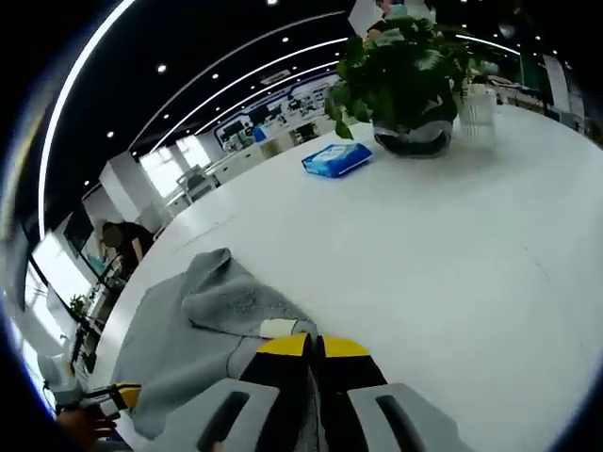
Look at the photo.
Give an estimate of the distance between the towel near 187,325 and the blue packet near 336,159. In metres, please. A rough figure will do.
0.40 metres

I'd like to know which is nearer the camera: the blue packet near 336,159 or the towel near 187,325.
The towel

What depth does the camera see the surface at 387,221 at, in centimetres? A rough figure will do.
24 centimetres

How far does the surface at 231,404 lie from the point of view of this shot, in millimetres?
47 millimetres

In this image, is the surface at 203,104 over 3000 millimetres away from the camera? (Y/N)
Y

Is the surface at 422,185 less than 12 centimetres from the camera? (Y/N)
N

